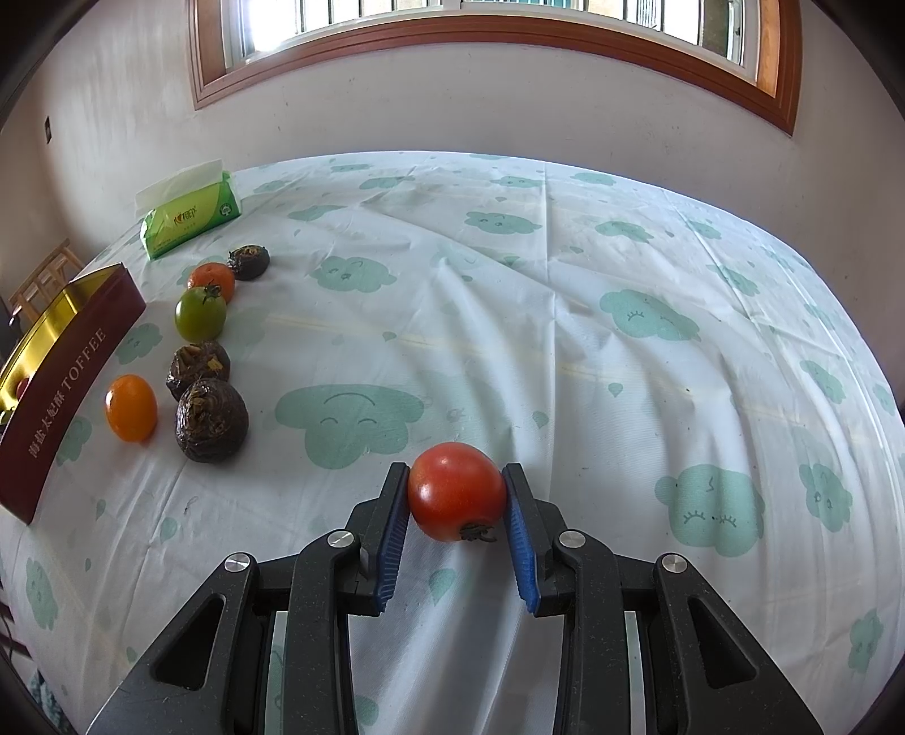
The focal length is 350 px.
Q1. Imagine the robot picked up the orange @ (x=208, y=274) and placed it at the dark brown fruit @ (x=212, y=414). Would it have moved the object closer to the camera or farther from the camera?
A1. closer

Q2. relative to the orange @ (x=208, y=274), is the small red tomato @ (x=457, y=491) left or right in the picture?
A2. right

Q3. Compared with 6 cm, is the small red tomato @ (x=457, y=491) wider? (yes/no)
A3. no

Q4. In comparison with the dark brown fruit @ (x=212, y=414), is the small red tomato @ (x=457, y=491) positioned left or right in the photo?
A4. right

